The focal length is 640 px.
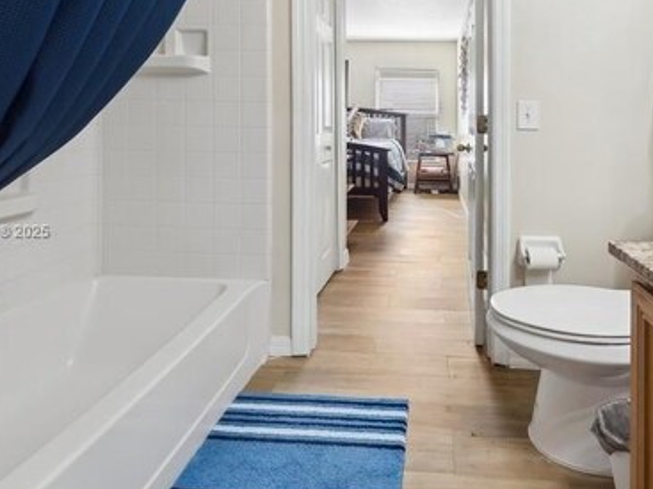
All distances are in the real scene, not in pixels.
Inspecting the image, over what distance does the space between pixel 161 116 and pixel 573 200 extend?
1633 millimetres

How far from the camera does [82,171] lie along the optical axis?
248cm

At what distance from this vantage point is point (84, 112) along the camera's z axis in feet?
4.53

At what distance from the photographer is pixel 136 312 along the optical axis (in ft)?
7.58

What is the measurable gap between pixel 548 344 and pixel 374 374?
967mm

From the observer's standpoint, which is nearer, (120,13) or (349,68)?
(120,13)

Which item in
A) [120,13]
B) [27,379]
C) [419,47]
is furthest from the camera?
[419,47]

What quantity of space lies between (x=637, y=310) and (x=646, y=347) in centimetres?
7

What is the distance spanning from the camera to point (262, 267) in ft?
8.37

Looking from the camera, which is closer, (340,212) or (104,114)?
(104,114)

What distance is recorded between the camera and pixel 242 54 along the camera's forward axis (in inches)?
97.9

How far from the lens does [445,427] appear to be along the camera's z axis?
205cm

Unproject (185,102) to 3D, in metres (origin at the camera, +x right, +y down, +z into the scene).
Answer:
(-0.53, -0.55, 2.52)

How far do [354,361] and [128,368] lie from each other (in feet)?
2.93

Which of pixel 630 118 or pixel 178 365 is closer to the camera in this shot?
pixel 178 365

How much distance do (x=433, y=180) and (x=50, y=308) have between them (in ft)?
23.4

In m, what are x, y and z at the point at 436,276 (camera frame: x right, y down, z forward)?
(0.72, 0.21, 4.12)

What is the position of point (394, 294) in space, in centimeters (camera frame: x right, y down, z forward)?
(40, 29, 370)

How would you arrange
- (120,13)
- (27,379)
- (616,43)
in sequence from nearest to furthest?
1. (120,13)
2. (27,379)
3. (616,43)

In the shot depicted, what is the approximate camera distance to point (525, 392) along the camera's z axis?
2.30 metres

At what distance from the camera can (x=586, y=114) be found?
2.39 meters

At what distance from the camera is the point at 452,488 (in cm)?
171

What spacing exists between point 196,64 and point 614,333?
67.4 inches
